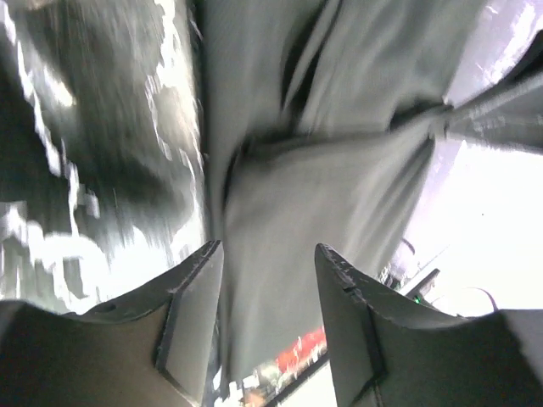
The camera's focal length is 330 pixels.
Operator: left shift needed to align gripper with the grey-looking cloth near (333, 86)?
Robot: no
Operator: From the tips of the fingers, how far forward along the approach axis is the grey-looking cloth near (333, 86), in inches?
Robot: Close to 3.0 inches.
